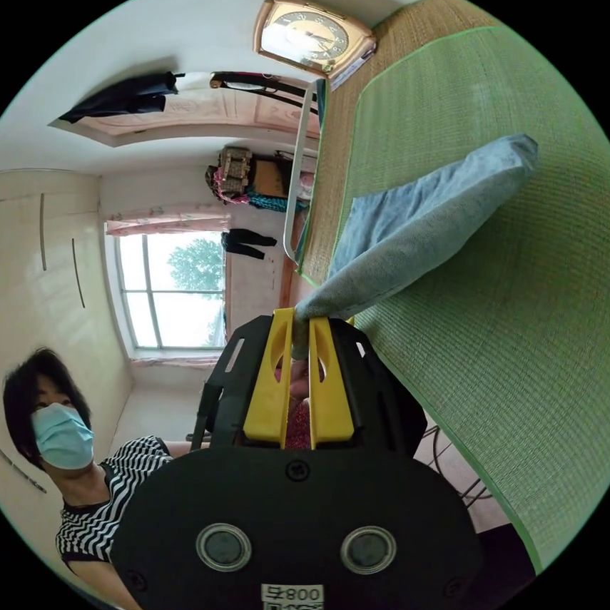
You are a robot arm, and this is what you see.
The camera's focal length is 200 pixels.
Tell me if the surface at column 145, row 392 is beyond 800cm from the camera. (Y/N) N
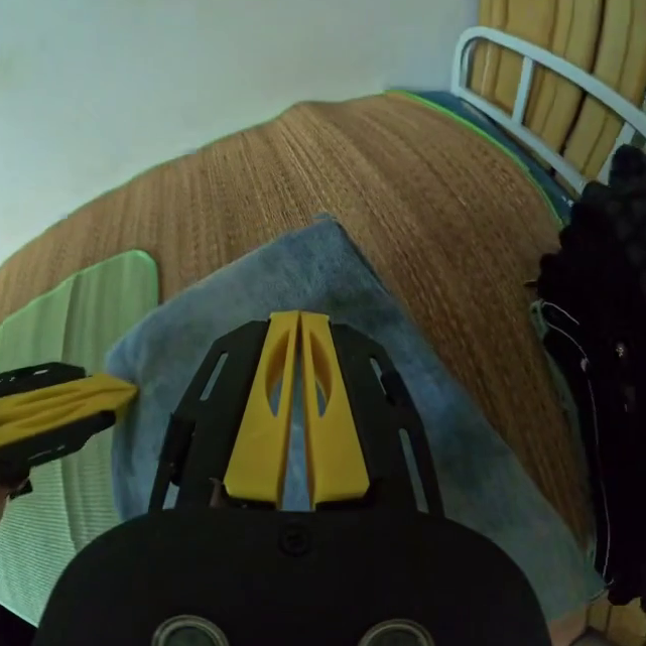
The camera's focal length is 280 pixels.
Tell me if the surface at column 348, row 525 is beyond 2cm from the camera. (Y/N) Y
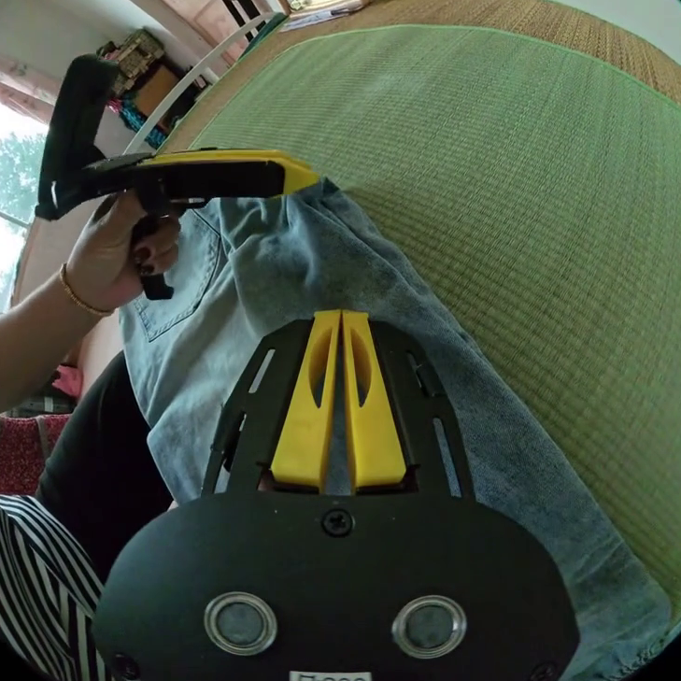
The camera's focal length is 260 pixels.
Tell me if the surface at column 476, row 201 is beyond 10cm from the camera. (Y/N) Y
